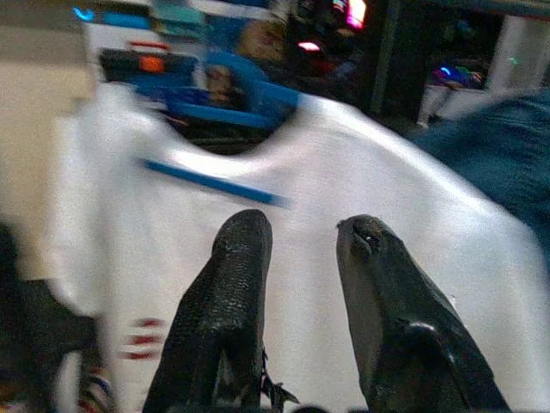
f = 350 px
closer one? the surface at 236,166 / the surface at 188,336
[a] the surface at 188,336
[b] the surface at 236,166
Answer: [a] the surface at 188,336
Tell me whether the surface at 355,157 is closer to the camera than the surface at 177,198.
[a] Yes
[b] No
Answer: [a] Yes
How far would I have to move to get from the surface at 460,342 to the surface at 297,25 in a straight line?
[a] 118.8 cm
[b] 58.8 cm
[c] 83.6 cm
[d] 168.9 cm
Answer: [a] 118.8 cm
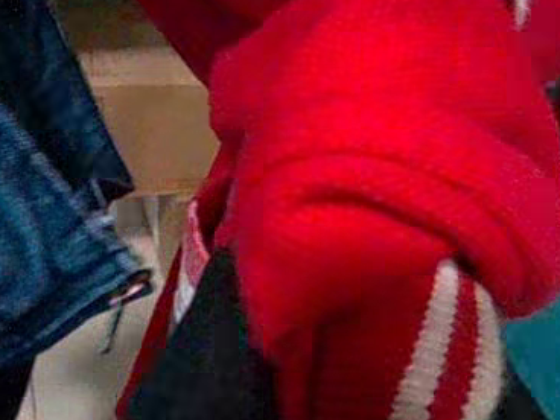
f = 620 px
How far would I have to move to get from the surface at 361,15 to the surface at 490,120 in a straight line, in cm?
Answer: 1.8 cm
